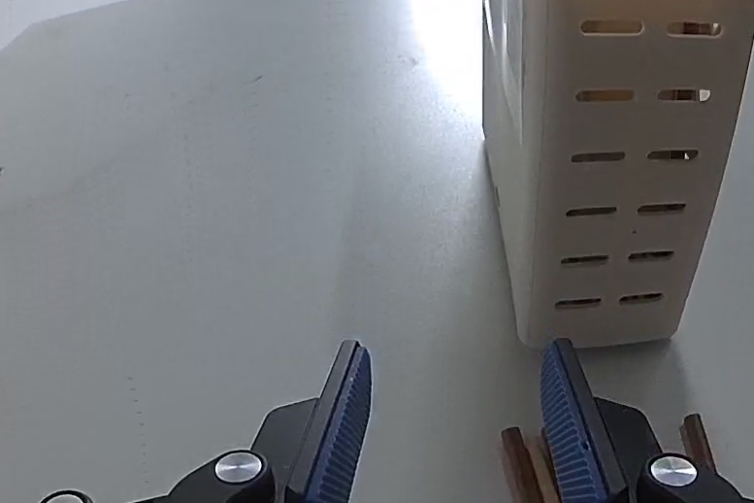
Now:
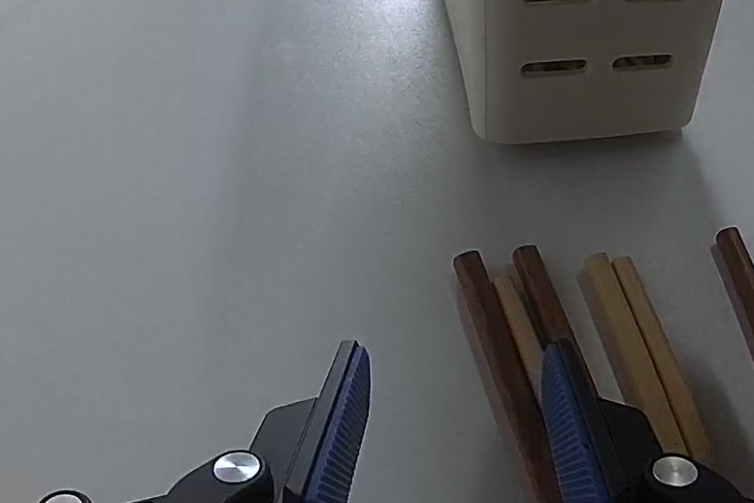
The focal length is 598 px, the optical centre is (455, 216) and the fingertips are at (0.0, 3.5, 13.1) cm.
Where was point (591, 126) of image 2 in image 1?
[603, 335]
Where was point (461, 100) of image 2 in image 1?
[508, 307]
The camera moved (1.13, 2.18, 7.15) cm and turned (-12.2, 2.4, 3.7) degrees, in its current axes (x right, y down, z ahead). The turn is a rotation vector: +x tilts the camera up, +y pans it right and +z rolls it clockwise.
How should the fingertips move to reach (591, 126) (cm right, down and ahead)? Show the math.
In image 1: (603, 335)
Lens distortion: too large to triangulate
Depth by eye ≈ 18.0 cm
Right of the camera = (x - centre x) × depth / focal length = (591 - 455) × 18.0 / 598 = 4.1 cm
Down from the camera = (y - centre y) × depth / focal length = (126 - 216) × 18.0 / 598 = -2.7 cm
From the fingertips = (right, down, depth) - fingertips = (4.1, -2.7, 18.0) - (0.0, 3.5, 13.1) = (4.1, -6.2, 4.9) cm
Would the fingertips close on that exact spot? no
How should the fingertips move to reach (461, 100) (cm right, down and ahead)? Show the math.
In image 1: (508, 307)
Lens distortion: small
Without the rotation = (508, 307) rotated by (12.2, -2.4, -3.7) degrees = (484, 176)
Disparity in y = 176 - 100 = 76 px
Pixels from centre = 176 - 216 = -40 px
Depth = (focal length × move down - pixels from centre × move ahead) / disparity = (598 × 2.18 - (-40) × 7.15) / 76 = (1303.64 - (-286)) / 76 = 1589.64 / 76 = 20.9 cm
Right of the camera = (x - centre x) × depth / focal length = (461 - 455) × 20.9 / 598 = 0.2 cm
Down from the camera = (y - centre y) × depth / focal length = (100 - 216) × 20.9 / 598 = -4.1 cm
From the fingertips = (right, down, depth) - fingertips = (0.2, -4.1, 20.9) - (0.0, 3.5, 13.1) = (0.2, -7.6, 7.8) cm
Would the fingertips close on that exact spot? no
